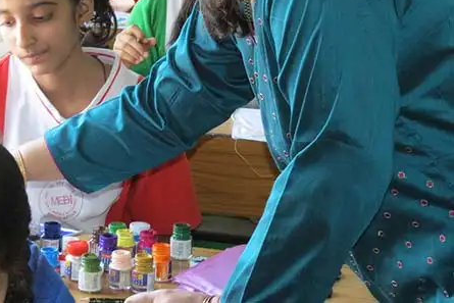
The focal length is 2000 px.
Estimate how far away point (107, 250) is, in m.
2.939
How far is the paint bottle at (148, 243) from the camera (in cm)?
296.5
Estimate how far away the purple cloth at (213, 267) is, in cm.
290.1
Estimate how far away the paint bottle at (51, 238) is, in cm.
298.5
